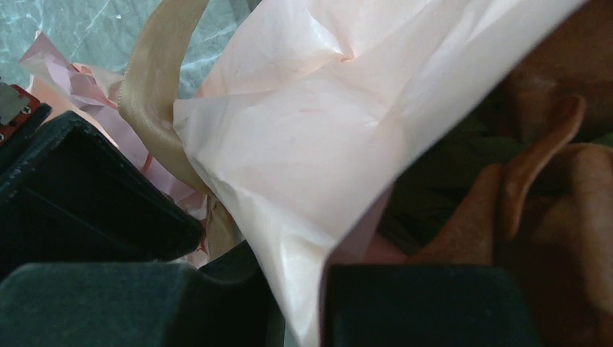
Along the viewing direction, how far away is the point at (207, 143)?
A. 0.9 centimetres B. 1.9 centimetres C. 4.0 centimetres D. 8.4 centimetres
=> D
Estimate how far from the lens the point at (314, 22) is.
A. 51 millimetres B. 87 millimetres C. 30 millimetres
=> B
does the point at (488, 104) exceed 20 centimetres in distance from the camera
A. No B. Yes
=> A
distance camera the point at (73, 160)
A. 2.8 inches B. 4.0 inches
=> B
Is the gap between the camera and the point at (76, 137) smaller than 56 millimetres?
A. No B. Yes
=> A
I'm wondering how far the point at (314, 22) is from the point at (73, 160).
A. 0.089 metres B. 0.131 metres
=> A
